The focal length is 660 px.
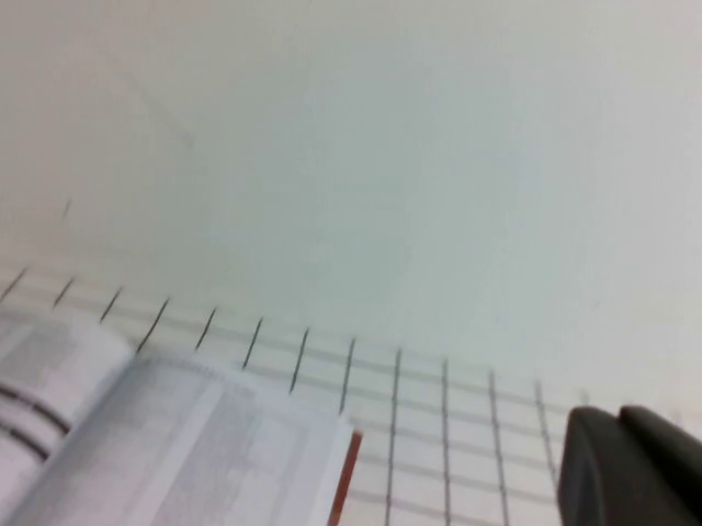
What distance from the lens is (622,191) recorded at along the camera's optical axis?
1.762 feet

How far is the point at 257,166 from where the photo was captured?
57.0 cm

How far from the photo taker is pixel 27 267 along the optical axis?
663 mm

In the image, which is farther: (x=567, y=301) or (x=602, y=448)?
(x=567, y=301)

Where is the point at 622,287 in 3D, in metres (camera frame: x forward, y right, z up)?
(0.597, 0.244, -0.009)

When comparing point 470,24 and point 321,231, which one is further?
point 321,231

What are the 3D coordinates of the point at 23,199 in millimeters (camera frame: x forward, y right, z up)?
(633, -307, 73)

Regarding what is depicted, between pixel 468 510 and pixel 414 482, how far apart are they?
0.157ft

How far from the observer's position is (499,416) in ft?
2.095

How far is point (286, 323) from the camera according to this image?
68.0cm

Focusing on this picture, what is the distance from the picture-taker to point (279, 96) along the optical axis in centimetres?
52.8

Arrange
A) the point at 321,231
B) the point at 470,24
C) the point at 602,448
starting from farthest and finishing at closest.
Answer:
the point at 321,231 > the point at 470,24 > the point at 602,448

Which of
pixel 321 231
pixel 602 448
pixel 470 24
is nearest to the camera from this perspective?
pixel 602 448

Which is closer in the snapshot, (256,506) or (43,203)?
(256,506)

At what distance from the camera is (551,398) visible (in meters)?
0.677

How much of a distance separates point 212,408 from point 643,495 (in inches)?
19.83

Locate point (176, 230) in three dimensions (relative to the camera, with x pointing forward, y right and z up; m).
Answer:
(0.626, -0.162, 0.044)

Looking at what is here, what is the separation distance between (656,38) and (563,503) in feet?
1.426

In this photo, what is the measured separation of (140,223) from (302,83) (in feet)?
0.711

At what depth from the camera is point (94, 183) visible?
608 mm

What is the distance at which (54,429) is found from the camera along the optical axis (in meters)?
0.516

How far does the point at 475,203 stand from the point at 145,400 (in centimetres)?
32.0

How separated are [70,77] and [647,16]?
1.435 feet
